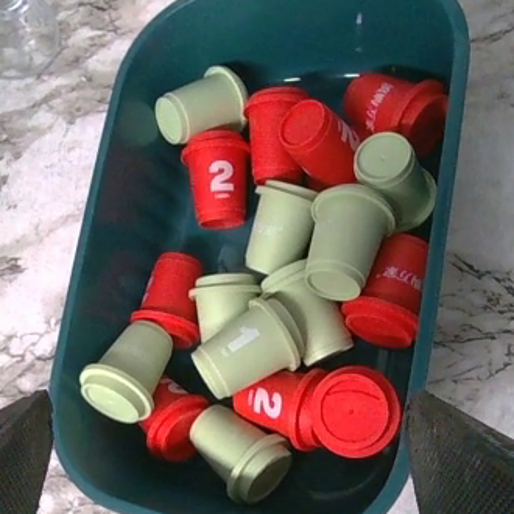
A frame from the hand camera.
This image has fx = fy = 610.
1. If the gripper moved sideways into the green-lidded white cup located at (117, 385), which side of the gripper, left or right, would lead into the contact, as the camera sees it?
left
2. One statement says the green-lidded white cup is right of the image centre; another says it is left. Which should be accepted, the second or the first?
the second
